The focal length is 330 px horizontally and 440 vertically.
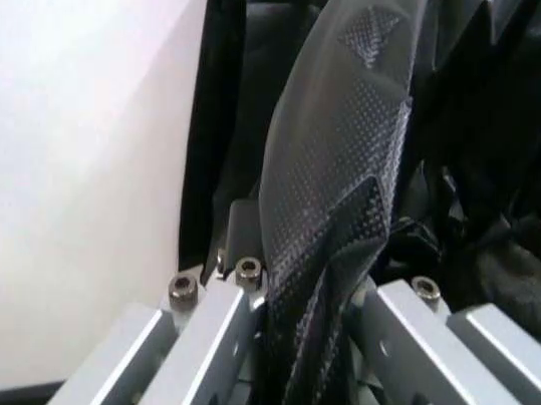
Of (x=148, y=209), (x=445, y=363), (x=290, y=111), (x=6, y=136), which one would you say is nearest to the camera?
(x=445, y=363)

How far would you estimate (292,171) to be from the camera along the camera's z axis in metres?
0.103

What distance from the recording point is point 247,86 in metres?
0.251

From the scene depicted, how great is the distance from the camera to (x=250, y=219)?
11.9 centimetres

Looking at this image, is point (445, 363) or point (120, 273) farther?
point (120, 273)

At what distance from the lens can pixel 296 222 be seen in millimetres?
97

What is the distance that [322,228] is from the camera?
0.307ft

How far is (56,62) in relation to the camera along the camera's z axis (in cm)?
24.5

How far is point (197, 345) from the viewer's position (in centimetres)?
7.1

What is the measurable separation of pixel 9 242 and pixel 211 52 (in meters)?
0.232

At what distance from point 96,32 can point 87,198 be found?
12.0 centimetres

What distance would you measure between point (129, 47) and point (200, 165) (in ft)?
0.343

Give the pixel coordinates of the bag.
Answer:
(496, 100)

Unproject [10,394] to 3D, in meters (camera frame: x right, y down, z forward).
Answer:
(-0.312, 0.173, 0.374)

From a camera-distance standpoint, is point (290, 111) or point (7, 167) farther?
point (7, 167)

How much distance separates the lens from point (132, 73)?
0.889ft

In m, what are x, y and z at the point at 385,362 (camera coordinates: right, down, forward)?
(0.029, 0.030, 0.084)

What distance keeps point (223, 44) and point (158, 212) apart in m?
0.148
